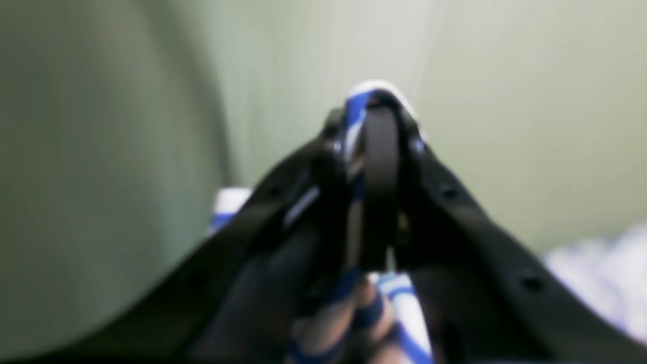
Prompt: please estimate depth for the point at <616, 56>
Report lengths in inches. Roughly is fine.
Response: 11 in

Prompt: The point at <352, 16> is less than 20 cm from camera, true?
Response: no

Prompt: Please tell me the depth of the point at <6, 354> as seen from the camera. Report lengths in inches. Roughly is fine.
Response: 7 in

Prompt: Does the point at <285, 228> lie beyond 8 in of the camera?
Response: no

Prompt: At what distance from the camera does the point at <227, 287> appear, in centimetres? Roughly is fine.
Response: 6 cm

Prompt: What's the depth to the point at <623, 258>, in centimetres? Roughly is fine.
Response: 22 cm

